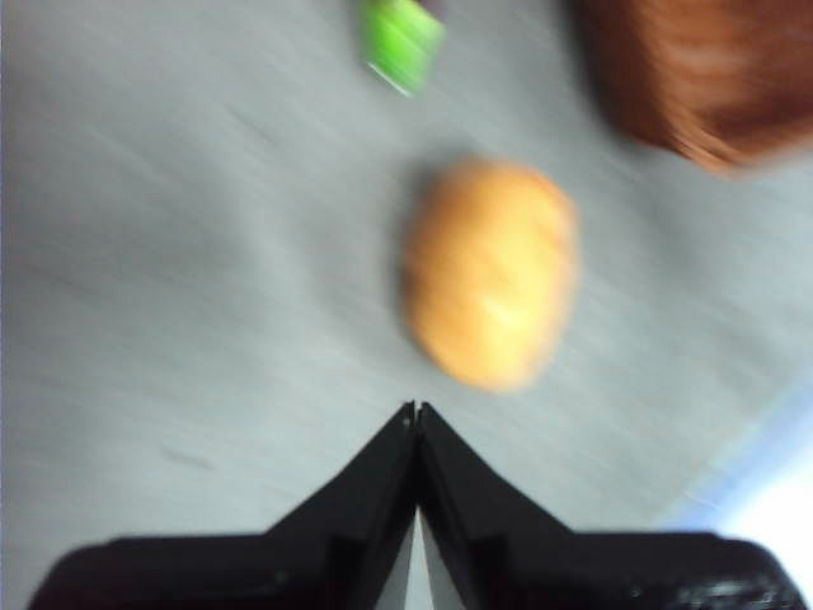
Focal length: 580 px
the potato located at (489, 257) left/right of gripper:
Right.
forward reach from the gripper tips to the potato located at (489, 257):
9 centimetres.
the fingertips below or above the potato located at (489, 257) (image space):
Below.
